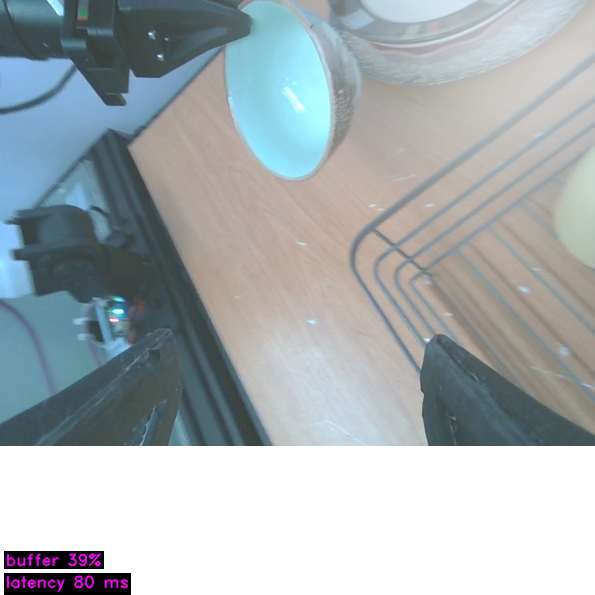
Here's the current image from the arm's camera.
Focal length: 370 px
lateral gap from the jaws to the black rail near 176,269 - 16 centimeters to the left.
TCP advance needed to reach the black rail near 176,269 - 30 centimeters.
